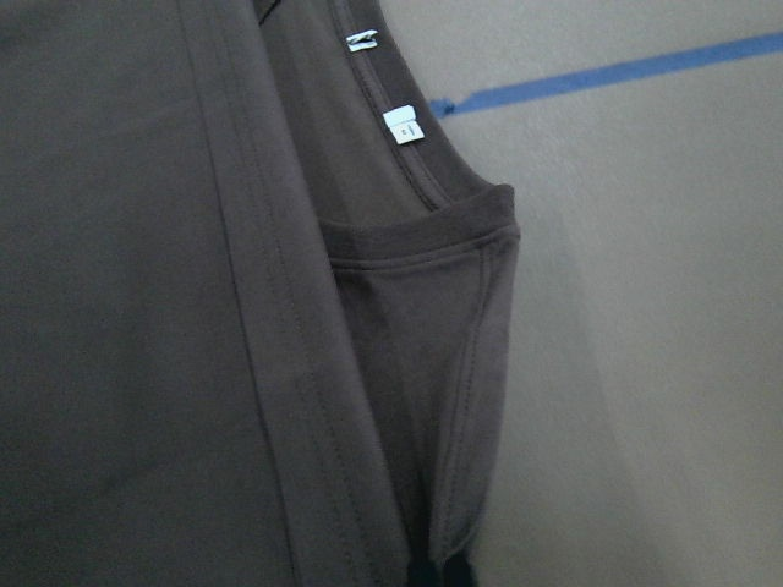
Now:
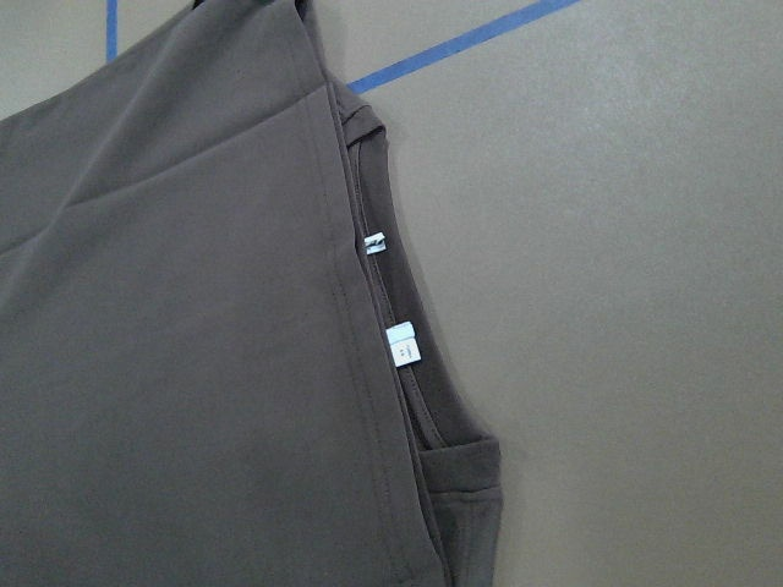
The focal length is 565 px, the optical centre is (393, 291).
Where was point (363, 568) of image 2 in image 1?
out of view
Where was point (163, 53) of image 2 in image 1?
out of view
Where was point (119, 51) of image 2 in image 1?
out of view
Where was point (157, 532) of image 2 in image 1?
out of view
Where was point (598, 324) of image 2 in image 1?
out of view
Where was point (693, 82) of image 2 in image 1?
out of view
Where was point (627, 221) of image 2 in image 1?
out of view
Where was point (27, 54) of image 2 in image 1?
out of view
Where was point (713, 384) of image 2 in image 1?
out of view
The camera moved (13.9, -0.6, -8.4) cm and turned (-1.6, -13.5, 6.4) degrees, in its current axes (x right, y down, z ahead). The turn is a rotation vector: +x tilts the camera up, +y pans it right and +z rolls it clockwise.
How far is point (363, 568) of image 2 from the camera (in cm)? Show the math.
Same point in image 1: out of view, so can't triangulate
Depth by eye ≈ 23.7 cm
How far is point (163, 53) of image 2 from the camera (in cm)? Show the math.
Same point in image 1: out of view, so can't triangulate
Depth by eye ≈ 37.5 cm
